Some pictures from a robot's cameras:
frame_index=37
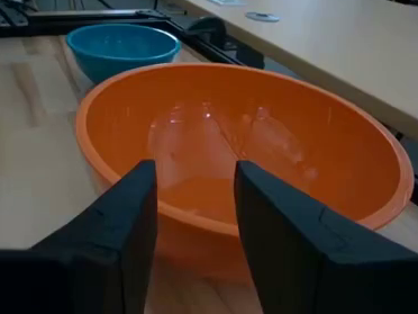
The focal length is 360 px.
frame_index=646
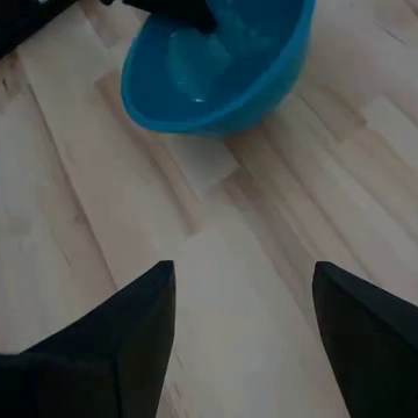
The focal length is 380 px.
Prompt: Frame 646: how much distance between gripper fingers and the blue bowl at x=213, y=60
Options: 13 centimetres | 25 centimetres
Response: 25 centimetres

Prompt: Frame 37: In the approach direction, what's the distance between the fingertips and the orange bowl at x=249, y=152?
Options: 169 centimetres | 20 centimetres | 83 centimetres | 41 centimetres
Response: 20 centimetres

